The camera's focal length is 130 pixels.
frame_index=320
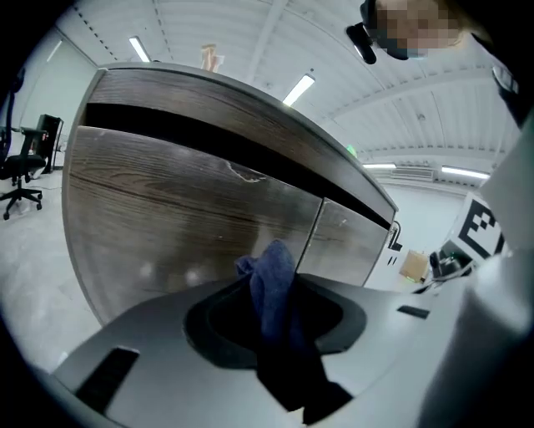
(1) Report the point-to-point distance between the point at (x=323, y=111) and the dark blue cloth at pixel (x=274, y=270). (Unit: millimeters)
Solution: Roughly 3522 mm
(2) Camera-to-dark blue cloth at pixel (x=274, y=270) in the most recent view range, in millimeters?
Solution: Roughly 81 mm
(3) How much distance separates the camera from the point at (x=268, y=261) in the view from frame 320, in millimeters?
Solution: Roughly 87 mm
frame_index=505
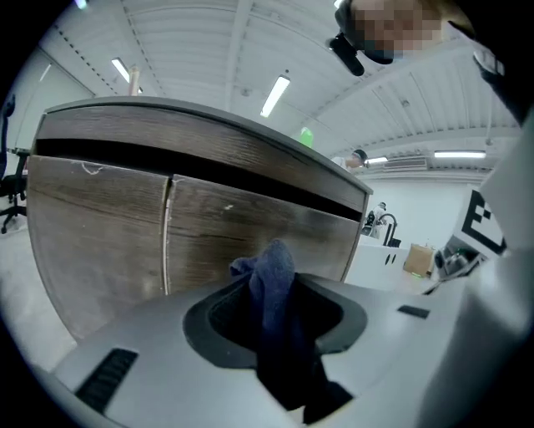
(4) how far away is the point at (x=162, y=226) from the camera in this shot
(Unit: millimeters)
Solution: Roughly 125 mm
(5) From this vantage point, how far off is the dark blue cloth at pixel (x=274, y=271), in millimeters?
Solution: Roughly 81 mm
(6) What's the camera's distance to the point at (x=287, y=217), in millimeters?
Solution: Roughly 188 mm
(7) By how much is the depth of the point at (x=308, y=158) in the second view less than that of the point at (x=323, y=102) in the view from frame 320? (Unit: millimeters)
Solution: 1861 mm
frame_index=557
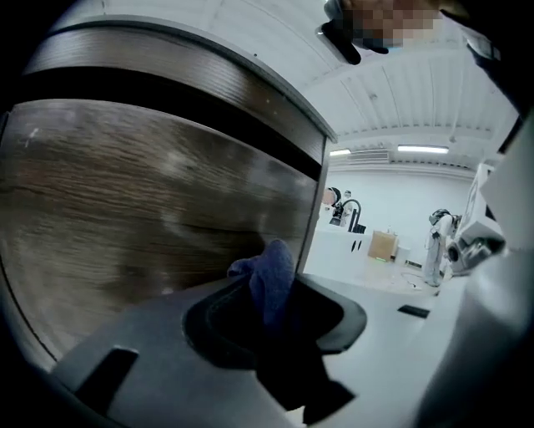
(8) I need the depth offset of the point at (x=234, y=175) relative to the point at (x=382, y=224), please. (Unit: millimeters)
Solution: Roughly -2739 mm
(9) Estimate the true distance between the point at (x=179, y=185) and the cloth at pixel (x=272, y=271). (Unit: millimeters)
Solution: Roughly 85 mm
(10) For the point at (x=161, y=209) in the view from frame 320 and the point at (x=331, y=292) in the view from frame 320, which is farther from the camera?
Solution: The point at (x=161, y=209) in the view from frame 320
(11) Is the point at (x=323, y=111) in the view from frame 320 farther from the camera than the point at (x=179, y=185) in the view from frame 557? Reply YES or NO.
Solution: YES
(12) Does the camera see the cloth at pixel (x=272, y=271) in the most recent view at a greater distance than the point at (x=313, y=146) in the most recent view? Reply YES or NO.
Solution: NO
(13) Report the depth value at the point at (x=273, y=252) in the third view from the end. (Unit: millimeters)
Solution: Roughly 93 mm
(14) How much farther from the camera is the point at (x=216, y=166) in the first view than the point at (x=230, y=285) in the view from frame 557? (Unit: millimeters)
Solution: 51 mm
